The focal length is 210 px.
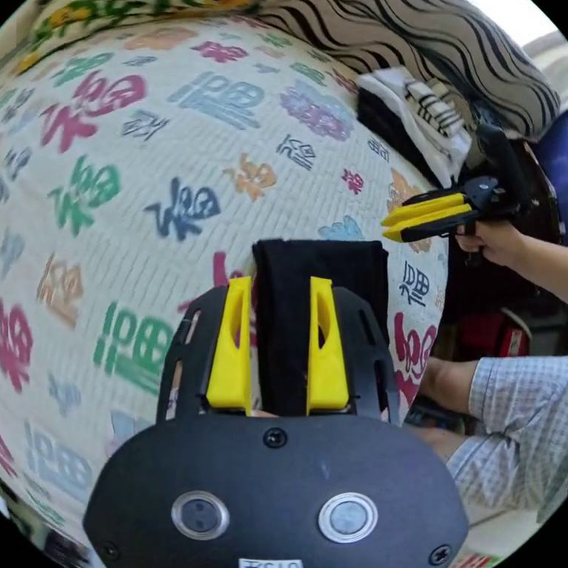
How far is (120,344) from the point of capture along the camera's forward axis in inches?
5.97

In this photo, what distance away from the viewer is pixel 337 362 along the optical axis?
0.074 meters

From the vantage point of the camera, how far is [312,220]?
0.235 metres

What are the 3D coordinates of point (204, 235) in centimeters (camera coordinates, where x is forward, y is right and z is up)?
(18.7, -7.6, 4.6)

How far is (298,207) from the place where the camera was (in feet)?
0.754

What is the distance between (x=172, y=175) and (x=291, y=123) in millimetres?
185

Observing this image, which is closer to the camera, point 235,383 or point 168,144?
point 235,383

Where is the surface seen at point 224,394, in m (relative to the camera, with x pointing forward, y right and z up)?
(0.063, -0.020, -0.037)

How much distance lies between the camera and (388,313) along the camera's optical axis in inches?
10.54

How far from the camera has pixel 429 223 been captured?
6.25 inches

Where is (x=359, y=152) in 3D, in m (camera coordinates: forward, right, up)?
(0.288, 0.125, 0.213)

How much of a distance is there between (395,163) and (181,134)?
0.369 meters

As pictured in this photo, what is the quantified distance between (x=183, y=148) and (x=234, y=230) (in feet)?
0.383

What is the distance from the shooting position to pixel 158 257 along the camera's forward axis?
0.559ft

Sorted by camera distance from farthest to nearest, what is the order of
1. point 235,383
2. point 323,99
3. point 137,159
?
1. point 323,99
2. point 137,159
3. point 235,383

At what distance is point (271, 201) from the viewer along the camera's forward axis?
0.218 meters

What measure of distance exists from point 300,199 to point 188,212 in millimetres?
127

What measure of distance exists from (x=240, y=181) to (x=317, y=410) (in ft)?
0.714

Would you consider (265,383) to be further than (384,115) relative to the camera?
No

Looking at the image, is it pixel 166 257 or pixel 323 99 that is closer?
pixel 166 257

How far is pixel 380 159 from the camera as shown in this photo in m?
0.308

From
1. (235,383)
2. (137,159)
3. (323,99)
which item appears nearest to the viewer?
(235,383)

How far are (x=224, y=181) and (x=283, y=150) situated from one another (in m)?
0.093
